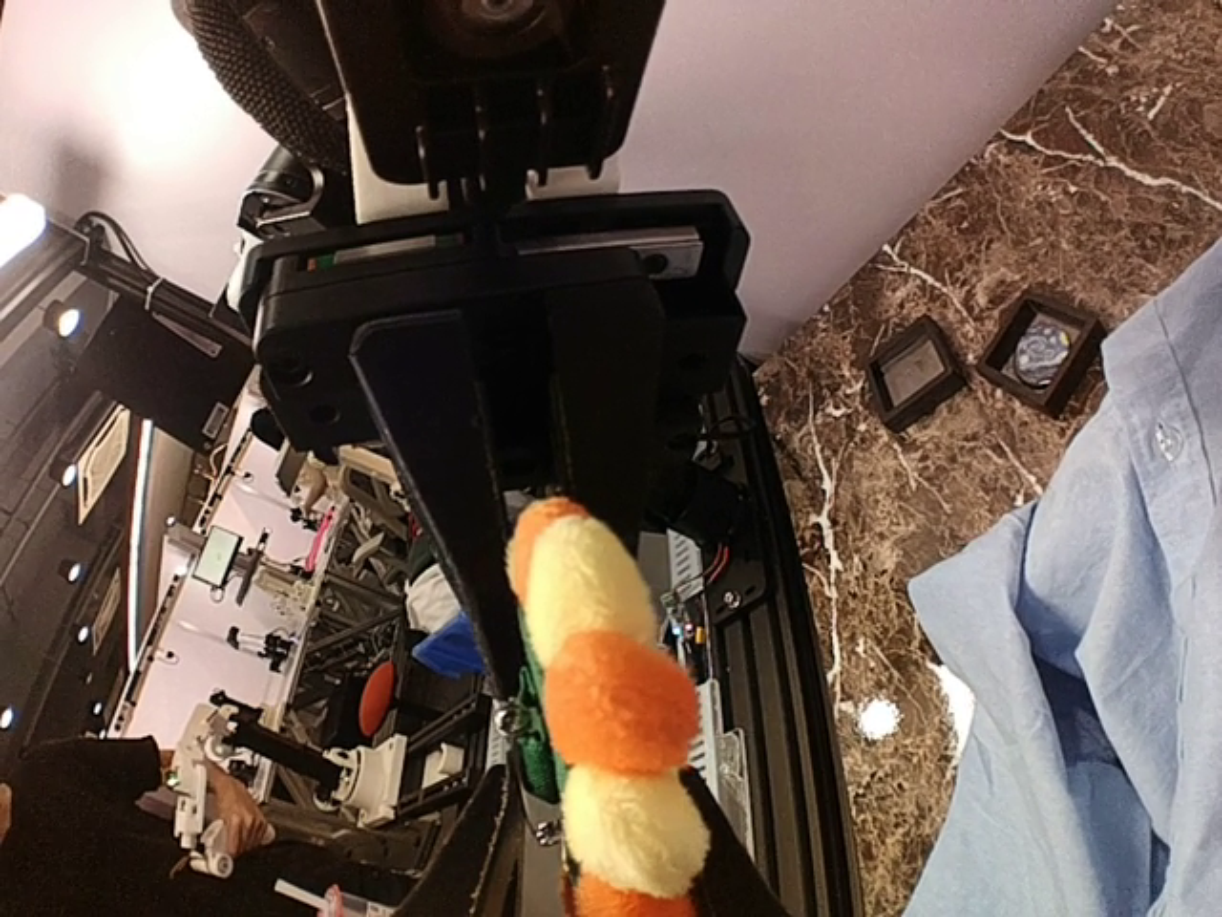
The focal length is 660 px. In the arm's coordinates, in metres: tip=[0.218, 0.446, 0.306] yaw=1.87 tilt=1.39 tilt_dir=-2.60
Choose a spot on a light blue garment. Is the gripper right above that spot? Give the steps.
Light blue garment: at (1079, 616)
Where the gripper would land: (1045, 845)
Offset right in the picture ≈ 0.049 m
Offset up in the picture ≈ 0.084 m
Picture right, in the arm's axes = (cos(yaw), sin(yaw)) = (cos(1.87), sin(1.87)) = (-0.295, 0.956)
Picture up, in the arm's axes = (-sin(yaw), cos(yaw)) = (-0.956, -0.295)
Move = offset right × picture right + offset up × picture up = 0.049 × (-0.295, 0.956) + 0.084 × (-0.956, -0.295) = (-0.095, 0.022) m
Target = tip + move = (0.218, 0.446) + (-0.095, 0.022) = (0.123, 0.468) m
Distance to move = √((-0.095)² + 0.022²) = 0.098 m
Lined up (within 0.02 m)? 0.098 ≥ 0.02, so no
